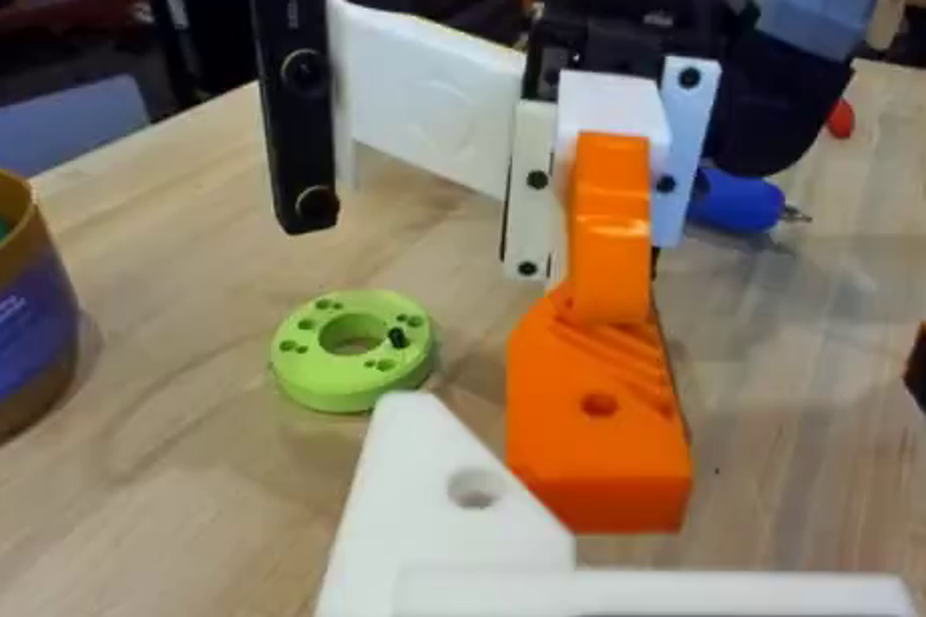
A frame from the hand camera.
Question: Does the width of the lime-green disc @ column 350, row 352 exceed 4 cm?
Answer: Yep

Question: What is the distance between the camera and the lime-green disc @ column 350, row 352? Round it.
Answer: About 42 cm

